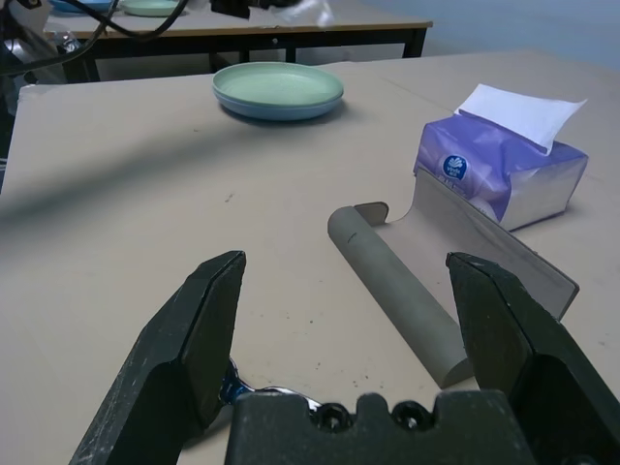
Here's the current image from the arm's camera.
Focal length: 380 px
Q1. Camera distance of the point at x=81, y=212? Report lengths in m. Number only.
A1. 0.317

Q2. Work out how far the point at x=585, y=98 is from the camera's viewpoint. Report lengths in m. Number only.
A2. 0.705

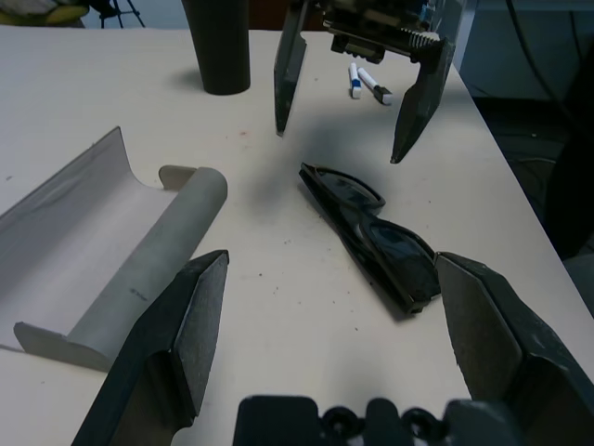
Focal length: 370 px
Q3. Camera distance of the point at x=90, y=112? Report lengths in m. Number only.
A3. 0.427

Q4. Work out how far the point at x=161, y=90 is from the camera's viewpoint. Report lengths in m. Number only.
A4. 0.470

